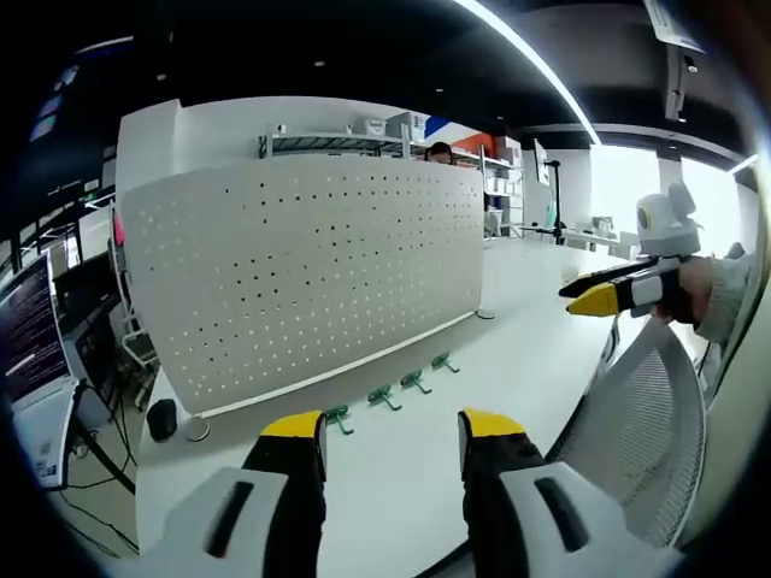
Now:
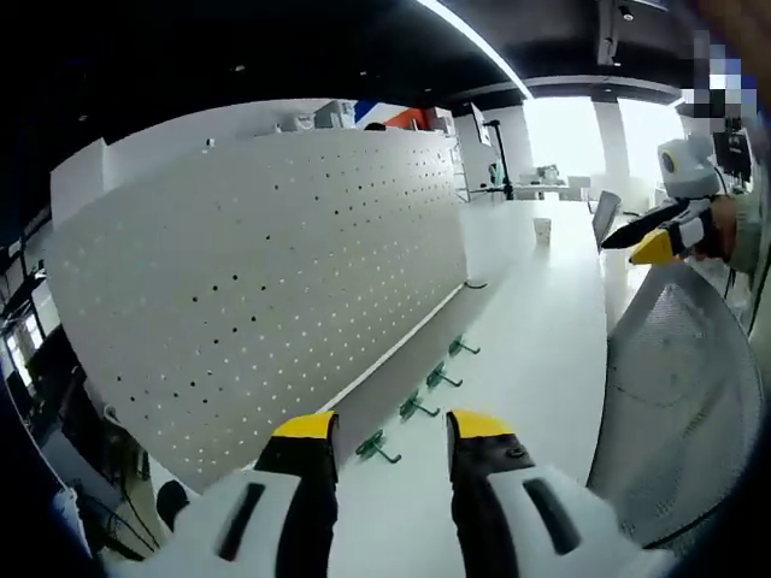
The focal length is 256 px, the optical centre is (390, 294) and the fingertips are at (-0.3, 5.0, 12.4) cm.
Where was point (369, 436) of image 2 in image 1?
[334, 407]
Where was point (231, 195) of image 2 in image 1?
[279, 196]
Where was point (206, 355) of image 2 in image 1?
[231, 308]
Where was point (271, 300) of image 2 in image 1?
[292, 281]
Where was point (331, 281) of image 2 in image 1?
[346, 279]
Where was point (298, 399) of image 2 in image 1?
[293, 364]
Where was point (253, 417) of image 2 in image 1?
[253, 365]
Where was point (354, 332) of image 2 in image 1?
[355, 325]
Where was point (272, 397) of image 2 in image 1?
[273, 356]
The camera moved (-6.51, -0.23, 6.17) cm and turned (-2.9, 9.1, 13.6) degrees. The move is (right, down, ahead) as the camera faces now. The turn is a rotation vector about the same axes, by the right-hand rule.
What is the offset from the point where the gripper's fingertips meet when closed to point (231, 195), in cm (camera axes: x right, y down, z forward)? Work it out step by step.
In image 1: (279, 196)
Lens distortion: too large to triangulate
Depth by eye: about 21.4 cm
Right of the camera: about -16.4 cm
Down from the camera: about -10.3 cm
Offset = (right, down, depth) - fingertips = (-16.4, -10.3, 21.4) - (-0.3, 5.0, 12.4) = (-16.1, -15.3, 9.0) cm
If I closed now, would that point be between the fingertips? no
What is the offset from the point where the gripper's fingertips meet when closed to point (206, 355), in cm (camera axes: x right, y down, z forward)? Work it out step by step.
In image 1: (231, 308)
Lens distortion: too large to triangulate
Depth by eye: about 21.3 cm
Right of the camera: about -19.4 cm
Down from the camera: about 6.5 cm
Offset = (right, down, depth) - fingertips = (-19.4, 6.5, 21.3) - (-0.3, 5.0, 12.4) = (-19.1, 1.5, 8.9) cm
If I closed now, would that point be between the fingertips? no
